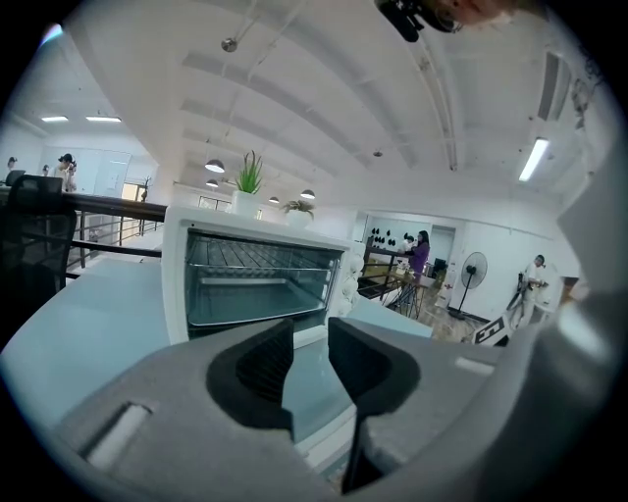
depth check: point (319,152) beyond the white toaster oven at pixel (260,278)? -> yes
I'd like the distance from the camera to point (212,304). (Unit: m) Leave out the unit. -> 0.270
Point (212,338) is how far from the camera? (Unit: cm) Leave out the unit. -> 6.8
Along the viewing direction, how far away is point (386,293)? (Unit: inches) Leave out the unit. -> 99.5
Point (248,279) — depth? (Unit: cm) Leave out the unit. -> 44.1
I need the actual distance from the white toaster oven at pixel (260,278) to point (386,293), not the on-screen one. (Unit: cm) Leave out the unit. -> 267.3
